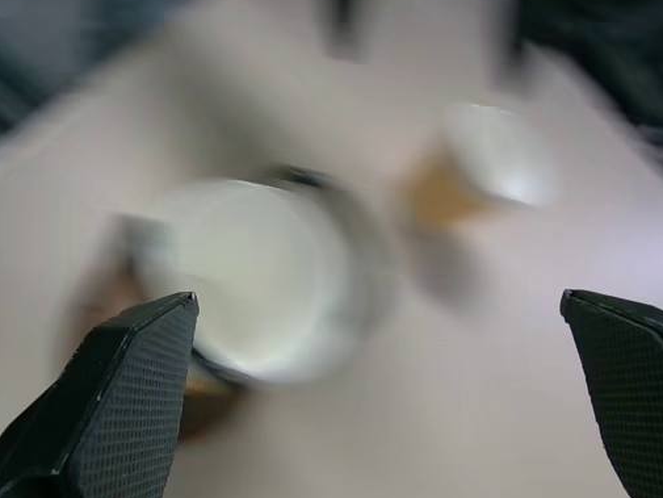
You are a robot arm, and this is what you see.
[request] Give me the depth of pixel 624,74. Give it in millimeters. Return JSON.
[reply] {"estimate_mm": 848}
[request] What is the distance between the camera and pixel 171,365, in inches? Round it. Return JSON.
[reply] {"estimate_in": 4}
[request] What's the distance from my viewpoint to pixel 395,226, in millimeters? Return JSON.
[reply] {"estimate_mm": 399}
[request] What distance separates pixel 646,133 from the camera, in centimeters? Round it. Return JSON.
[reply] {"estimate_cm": 87}
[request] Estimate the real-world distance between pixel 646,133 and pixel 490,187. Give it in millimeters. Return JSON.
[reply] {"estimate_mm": 676}
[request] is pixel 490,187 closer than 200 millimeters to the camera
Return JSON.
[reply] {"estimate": false}
